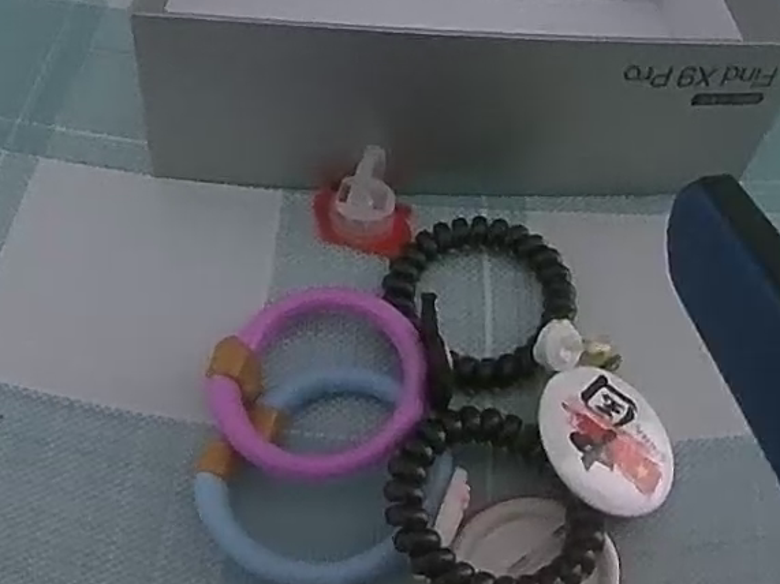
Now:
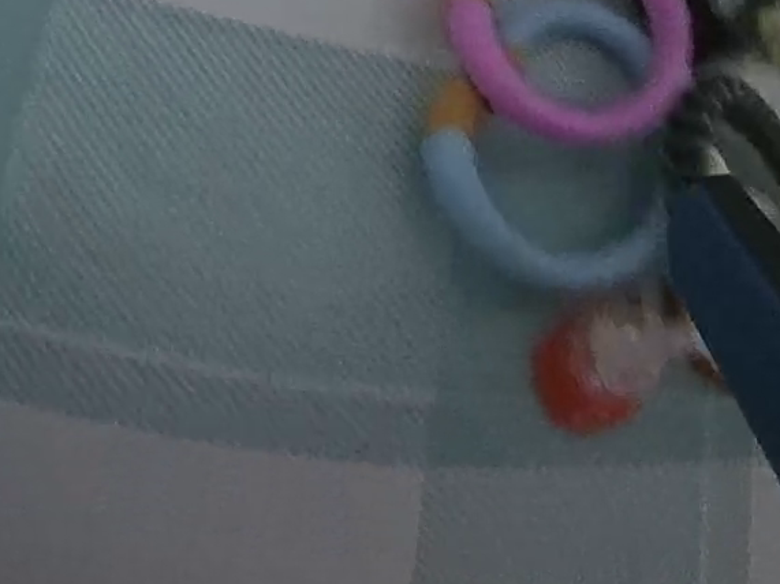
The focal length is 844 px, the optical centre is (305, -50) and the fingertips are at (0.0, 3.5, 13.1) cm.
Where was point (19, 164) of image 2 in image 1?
out of view
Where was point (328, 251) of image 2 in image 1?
[131, 555]
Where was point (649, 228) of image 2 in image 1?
[387, 540]
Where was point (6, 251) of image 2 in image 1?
out of view
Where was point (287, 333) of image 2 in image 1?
out of view
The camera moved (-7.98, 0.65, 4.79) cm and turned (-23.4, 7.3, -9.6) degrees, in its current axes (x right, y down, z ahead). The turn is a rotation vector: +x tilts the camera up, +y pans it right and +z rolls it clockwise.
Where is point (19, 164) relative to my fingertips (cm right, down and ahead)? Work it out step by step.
In image 1: out of view, so can't triangulate
Estimated depth ≈ 12.5 cm
Right of the camera ≈ -4.5 cm
Down from the camera ≈ 3.4 cm
Offset = (right, down, depth) - fingertips = (-4.5, 3.4, 12.5) - (0.0, 3.5, 13.1) = (-4.5, -0.1, -0.6) cm
Would closing now pinch that exact spot? maybe
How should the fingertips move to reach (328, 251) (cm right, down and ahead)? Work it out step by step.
In image 1: (131, 555)
Lens distortion: too large to triangulate
Estimated depth ≈ 13.1 cm
Right of the camera ≈ 0.4 cm
Down from the camera ≈ 4.9 cm
Offset = (right, down, depth) - fingertips = (0.4, 4.9, 13.1) - (0.0, 3.5, 13.1) = (0.4, 1.4, 0.0) cm
Would closing now pinch that exact spot? maybe
